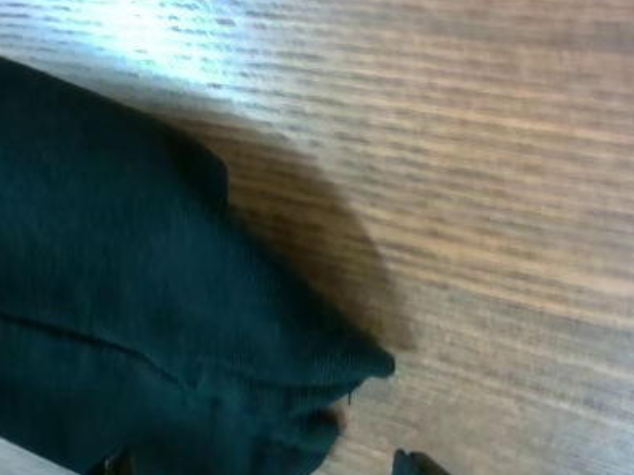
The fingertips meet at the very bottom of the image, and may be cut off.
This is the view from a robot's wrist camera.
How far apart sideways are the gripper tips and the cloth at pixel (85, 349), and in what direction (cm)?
I'd say 5.2 centimetres to the left.
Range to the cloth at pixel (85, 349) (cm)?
Maybe 14.3 centimetres.
